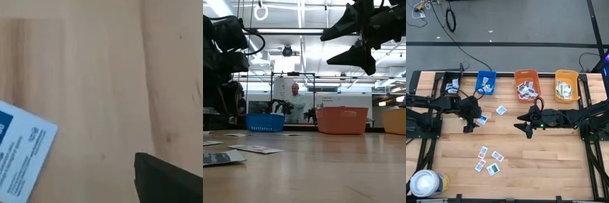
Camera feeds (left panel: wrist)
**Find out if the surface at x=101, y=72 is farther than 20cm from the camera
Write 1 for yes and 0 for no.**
0

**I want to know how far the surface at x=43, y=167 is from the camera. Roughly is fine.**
Around 15cm.

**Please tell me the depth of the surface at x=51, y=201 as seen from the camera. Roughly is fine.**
It's about 14cm away.

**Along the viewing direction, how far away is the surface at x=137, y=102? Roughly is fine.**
17cm from the camera.

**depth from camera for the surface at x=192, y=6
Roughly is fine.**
That's 19cm.

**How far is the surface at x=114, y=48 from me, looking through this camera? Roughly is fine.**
It's roughly 17cm from the lens.

